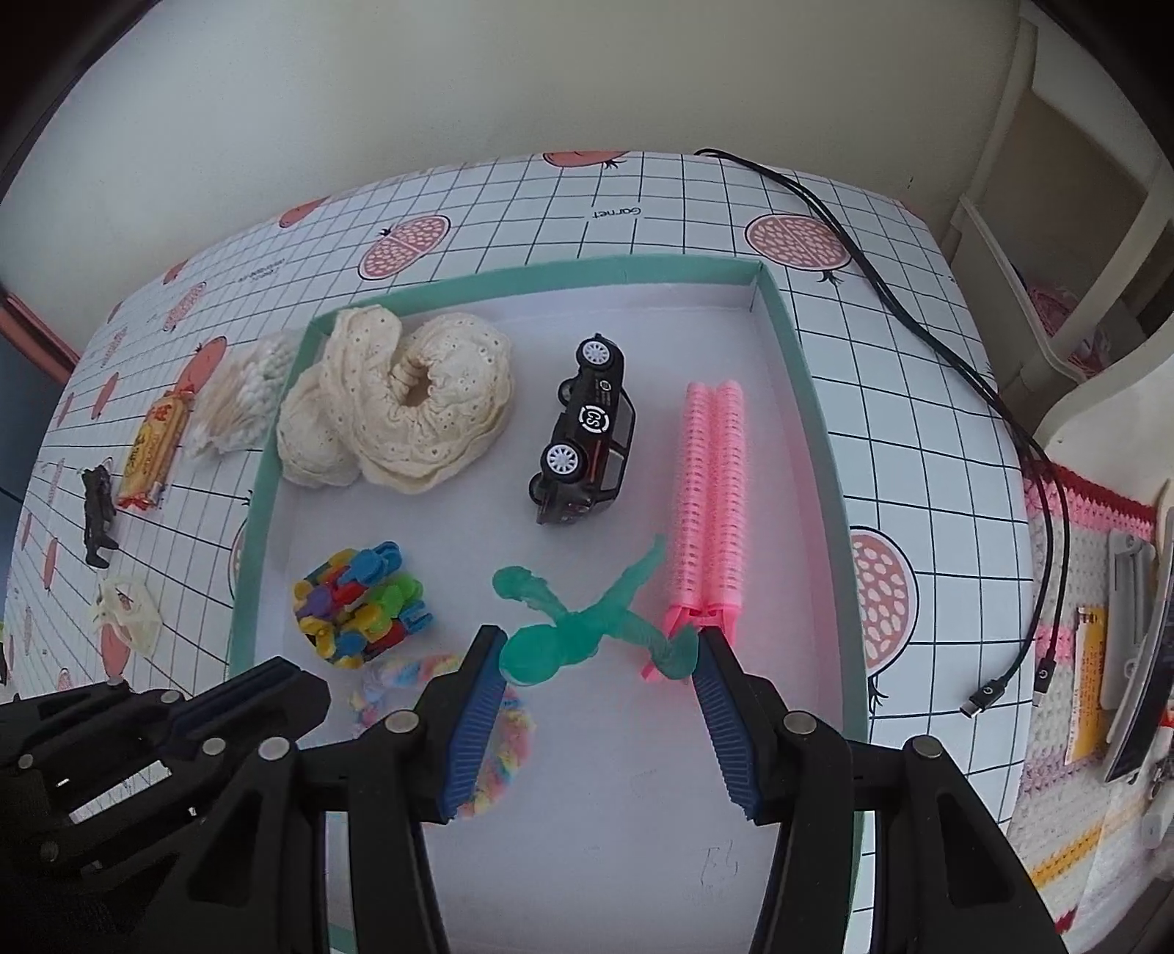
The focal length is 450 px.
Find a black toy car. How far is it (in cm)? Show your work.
Pixel: (585, 459)
Edge pixels: (556, 424), (629, 447)
Size in the image = sqrt((629 - 556)^2 + (447 - 424)^2) = 77 px
Actual size ≈ 2.6 cm
Depth = focal length * actual size / size in the image = 450 * 2.6 / 77 = 15.2 cm
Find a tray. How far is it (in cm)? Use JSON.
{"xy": [617, 839], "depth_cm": 12.7}
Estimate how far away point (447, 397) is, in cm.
16.0
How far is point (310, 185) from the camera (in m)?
0.340
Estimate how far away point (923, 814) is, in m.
0.046
